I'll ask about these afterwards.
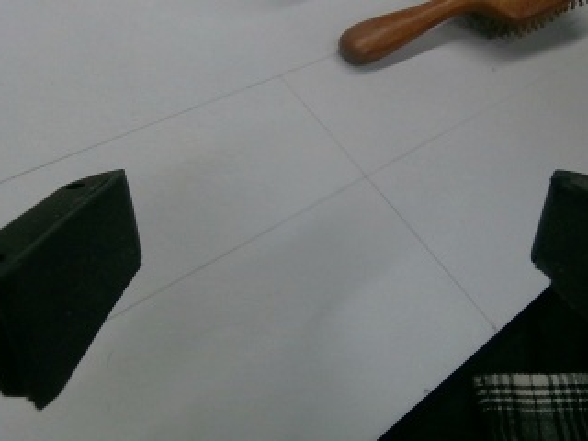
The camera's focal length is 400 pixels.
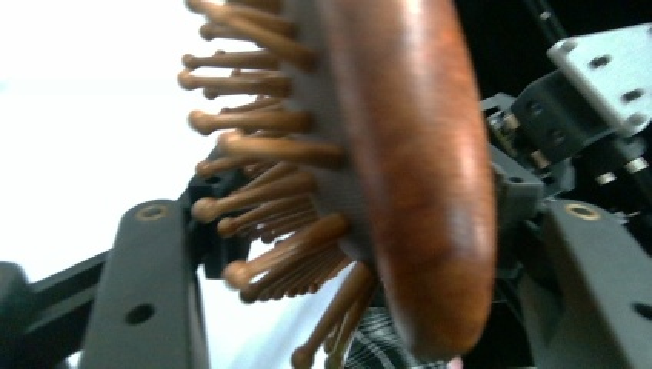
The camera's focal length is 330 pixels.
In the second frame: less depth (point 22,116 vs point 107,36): Point 22,116.
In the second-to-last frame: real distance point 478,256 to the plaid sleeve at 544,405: 9 cm.
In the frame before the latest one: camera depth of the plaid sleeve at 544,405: 22 cm.
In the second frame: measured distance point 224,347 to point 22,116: 18 cm.
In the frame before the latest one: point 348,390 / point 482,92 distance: 22 cm.
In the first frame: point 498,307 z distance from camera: 20 cm.
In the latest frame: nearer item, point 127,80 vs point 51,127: Point 51,127.
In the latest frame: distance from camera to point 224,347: 21 cm.
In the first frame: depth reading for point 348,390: 18 cm.
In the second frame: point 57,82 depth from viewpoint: 21 cm.
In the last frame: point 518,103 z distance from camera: 19 cm.
